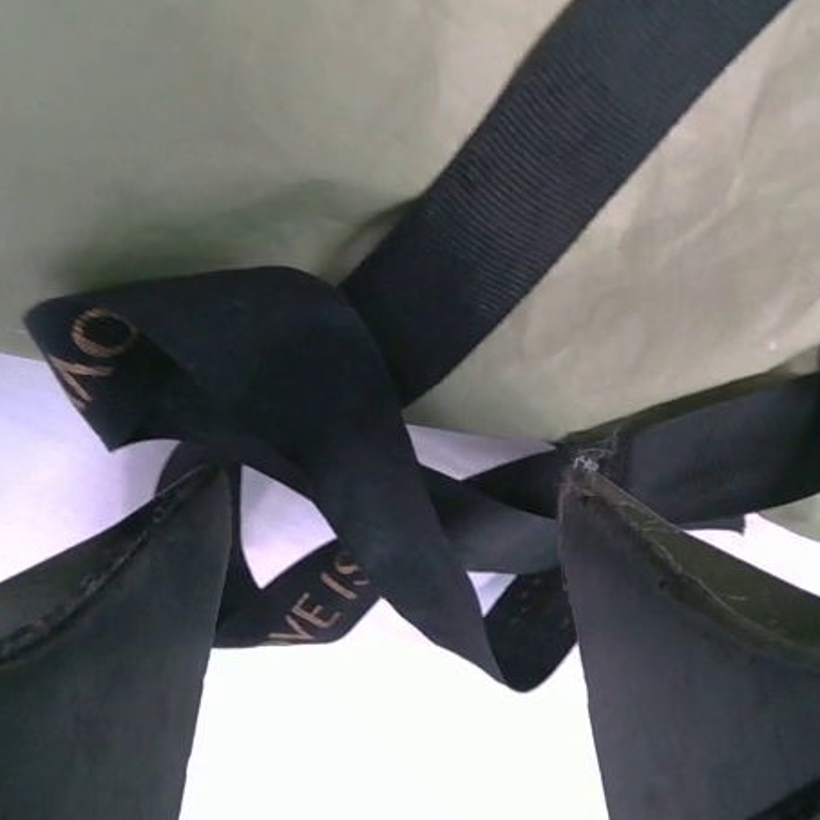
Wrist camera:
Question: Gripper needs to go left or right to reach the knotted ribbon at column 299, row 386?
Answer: Left

